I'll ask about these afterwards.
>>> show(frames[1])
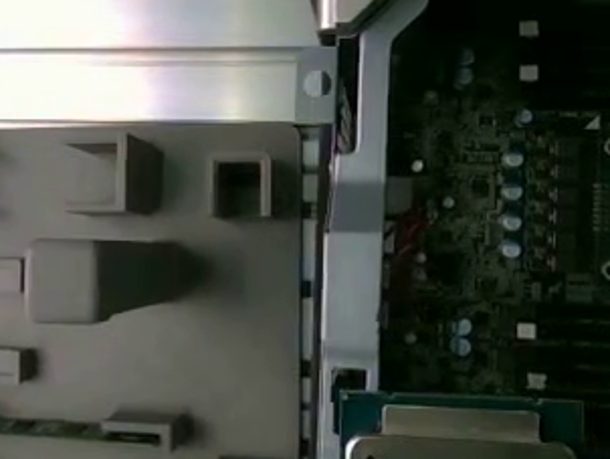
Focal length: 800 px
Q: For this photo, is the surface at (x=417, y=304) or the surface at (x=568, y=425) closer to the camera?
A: the surface at (x=568, y=425)
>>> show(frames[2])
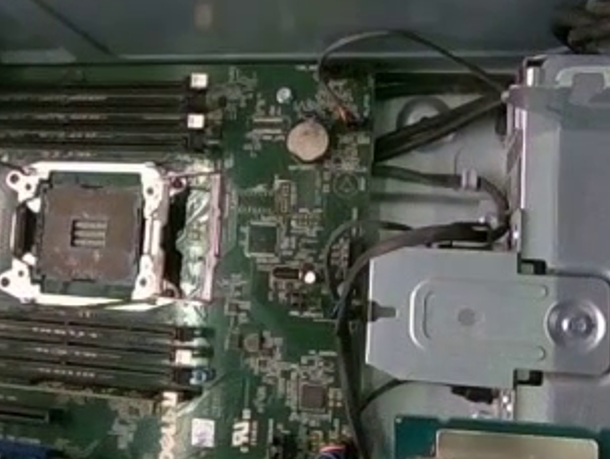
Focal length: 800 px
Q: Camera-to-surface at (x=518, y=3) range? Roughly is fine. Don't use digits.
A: thirty centimetres
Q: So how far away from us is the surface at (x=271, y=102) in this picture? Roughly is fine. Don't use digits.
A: thirty-nine centimetres
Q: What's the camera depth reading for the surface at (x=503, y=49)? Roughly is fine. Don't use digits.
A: thirty-five centimetres
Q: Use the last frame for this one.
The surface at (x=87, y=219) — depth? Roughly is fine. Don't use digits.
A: forty centimetres
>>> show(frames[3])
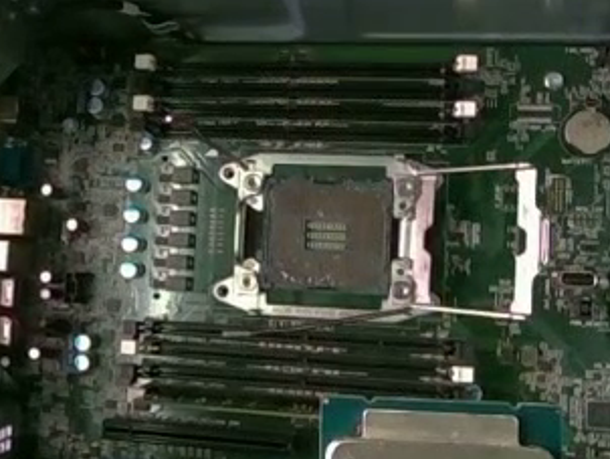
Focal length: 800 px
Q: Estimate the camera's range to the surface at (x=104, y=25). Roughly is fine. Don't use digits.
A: thirty-five centimetres
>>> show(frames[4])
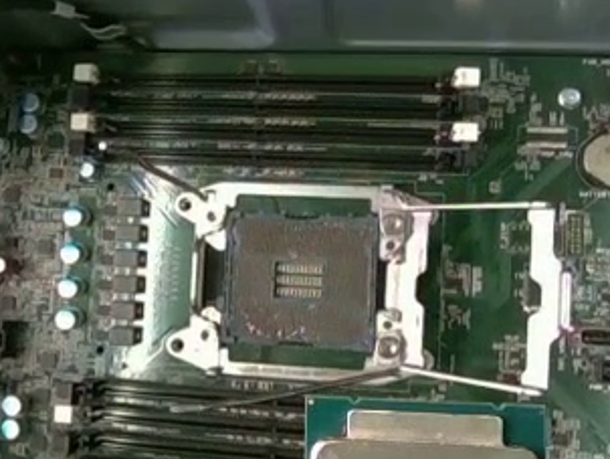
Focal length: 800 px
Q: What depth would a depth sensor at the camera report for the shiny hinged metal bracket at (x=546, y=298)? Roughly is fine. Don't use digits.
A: twenty-five centimetres
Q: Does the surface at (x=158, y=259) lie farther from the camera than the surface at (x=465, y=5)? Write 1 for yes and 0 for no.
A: 1
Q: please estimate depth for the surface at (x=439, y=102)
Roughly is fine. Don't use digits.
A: thirty centimetres
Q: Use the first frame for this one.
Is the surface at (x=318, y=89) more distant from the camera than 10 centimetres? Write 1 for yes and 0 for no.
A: 1
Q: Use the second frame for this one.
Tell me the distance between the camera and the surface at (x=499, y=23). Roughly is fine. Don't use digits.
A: thirty-two centimetres
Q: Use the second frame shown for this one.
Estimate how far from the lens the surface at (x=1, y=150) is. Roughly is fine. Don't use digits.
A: forty-one centimetres
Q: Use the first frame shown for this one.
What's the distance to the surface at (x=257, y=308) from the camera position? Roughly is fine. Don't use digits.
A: thirty-nine centimetres
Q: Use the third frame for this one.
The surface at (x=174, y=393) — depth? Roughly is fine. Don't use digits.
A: thirty-six centimetres
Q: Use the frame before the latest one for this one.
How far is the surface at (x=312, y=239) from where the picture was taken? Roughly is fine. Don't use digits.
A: thirty-six centimetres
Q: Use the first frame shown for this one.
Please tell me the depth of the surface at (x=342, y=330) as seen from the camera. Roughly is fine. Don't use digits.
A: twenty-three centimetres
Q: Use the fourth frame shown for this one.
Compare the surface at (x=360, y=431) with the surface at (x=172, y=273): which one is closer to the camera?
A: the surface at (x=360, y=431)
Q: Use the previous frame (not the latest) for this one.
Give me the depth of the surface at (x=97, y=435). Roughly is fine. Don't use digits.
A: thirty-seven centimetres
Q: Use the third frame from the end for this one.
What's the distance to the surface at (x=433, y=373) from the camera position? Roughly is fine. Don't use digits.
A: twenty-nine centimetres
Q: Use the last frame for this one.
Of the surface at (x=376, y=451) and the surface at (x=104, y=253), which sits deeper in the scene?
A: the surface at (x=104, y=253)
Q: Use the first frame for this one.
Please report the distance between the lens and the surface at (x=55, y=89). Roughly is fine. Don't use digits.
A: forty-one centimetres
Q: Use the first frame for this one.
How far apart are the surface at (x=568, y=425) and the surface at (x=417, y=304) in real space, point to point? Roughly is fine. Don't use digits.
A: twenty-one centimetres
